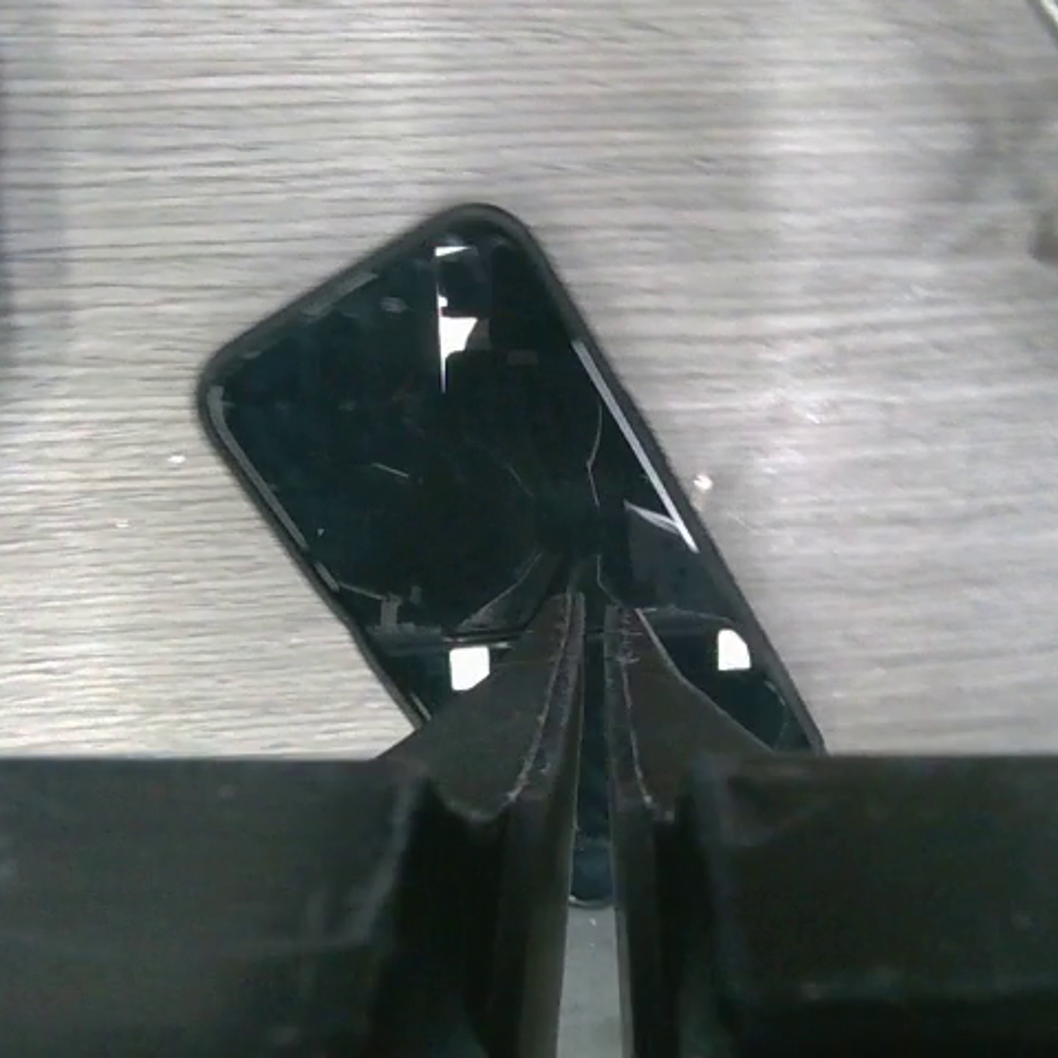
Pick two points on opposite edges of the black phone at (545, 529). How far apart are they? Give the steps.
Real size ≈ 7.6 cm
Endpoints: (358, 641), (665, 458)
Size in pixels = √((665 - 358)² + (641 - 458)²) = 357 px
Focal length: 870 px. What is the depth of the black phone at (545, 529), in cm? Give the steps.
Distance from the camera = focal length · real size / size in pixels = 870 · 7.6 / 357 = 18.5 cm
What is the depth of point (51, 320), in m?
0.170
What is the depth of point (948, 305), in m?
0.186
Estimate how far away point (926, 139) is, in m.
0.177
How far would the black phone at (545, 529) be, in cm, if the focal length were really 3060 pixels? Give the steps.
Distance from the camera = focal length · real size / size in pixels = 3060 · 7.6 / 357 = 65.1 cm
